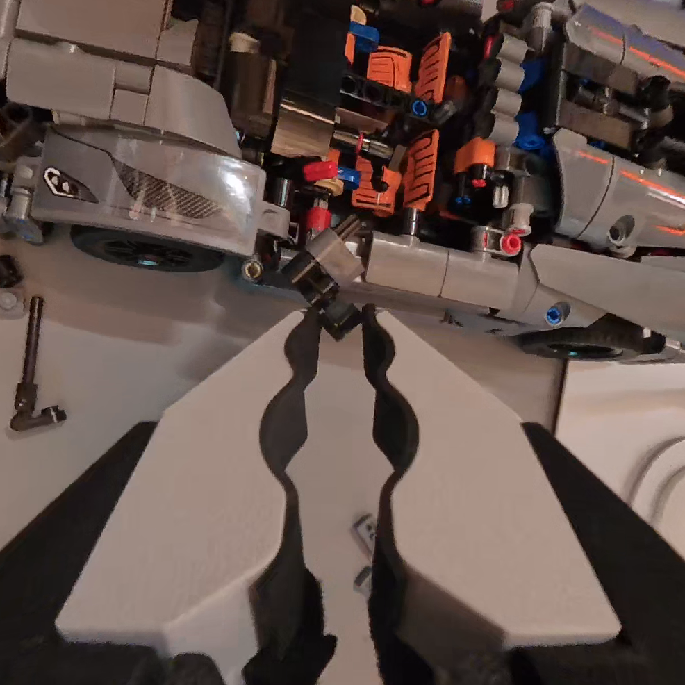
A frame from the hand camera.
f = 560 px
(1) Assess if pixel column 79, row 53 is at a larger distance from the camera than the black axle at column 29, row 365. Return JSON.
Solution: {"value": false}
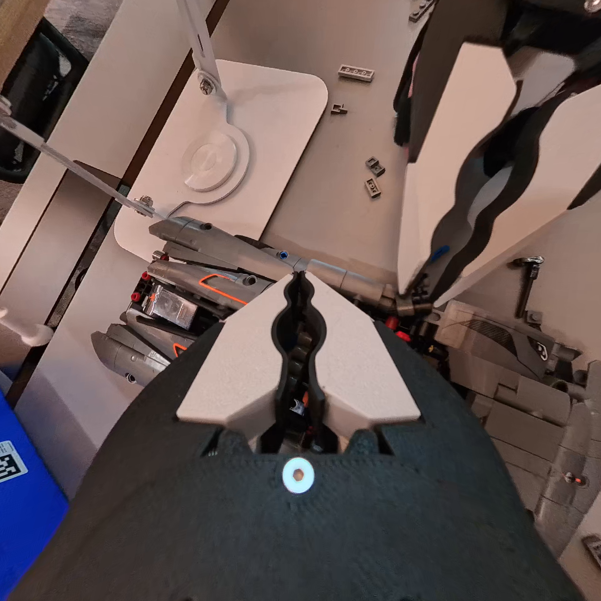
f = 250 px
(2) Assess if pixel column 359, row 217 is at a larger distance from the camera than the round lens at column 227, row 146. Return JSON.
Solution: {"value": false}
